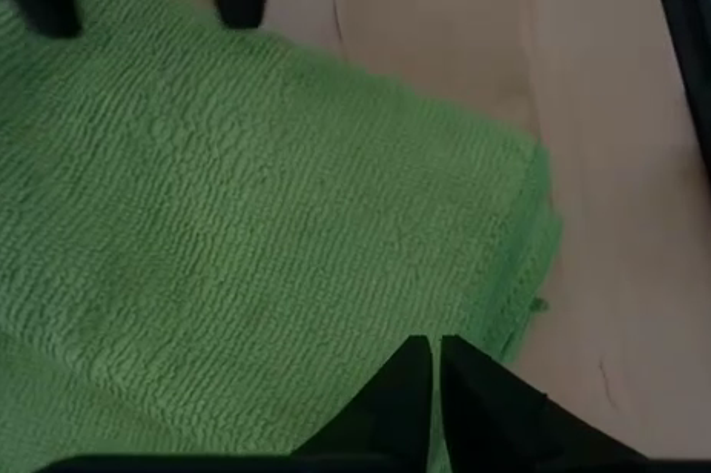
Operator: In this wrist-cam shot, is the green towel at <203, 212> right of the fingers? (yes/no)
Robot: No
Operator: Robot self-check: advance 0.02m in gripper direction; still short of the green towel at <203, 212>? (yes/no)
Robot: Yes
Operator: As seen by the hand camera, should the hand move up or down to line up on the green towel at <203, 212>?
Robot: Up
